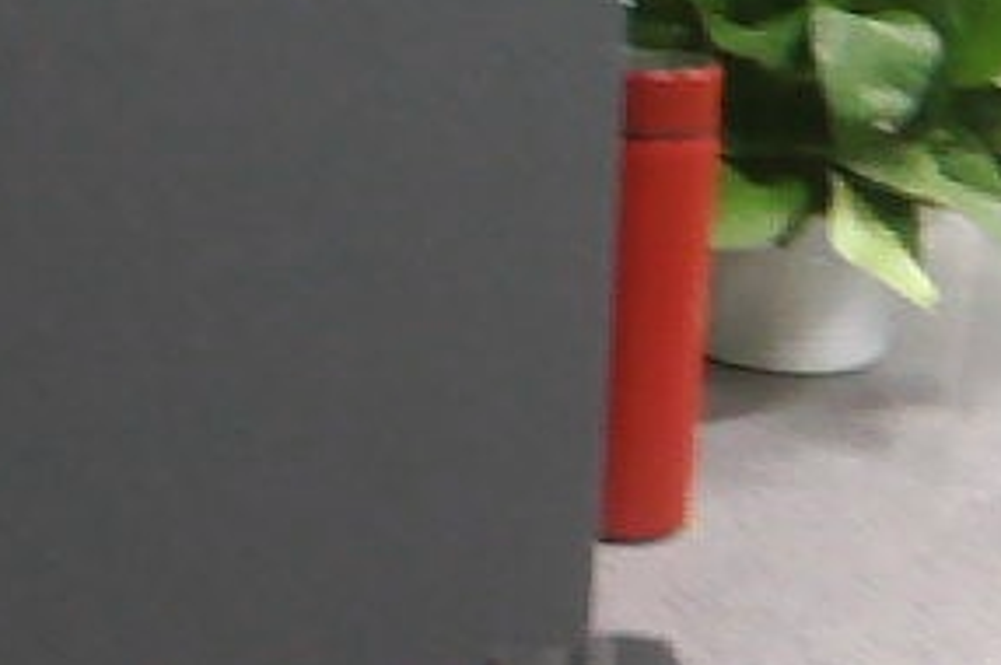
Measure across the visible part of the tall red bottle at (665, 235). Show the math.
Real span ≈ 22.6 cm
Edge pixels: (648, 539), (675, 67)
Span in the image = √((675 − 648)² + (539 − 67)²) = 473 px
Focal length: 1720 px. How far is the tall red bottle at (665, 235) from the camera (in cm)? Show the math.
Distance = focal length × real span ÷ span in the image = 1720 × 22.6 ÷ 473 = 82.2 cm
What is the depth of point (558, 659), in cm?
10.8
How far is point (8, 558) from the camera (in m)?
0.32
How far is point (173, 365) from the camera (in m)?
0.33
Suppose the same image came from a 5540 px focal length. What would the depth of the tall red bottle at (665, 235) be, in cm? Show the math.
Distance = focal length × real span ÷ span in the image = 5540 × 22.6 ÷ 473 = 264.7 cm
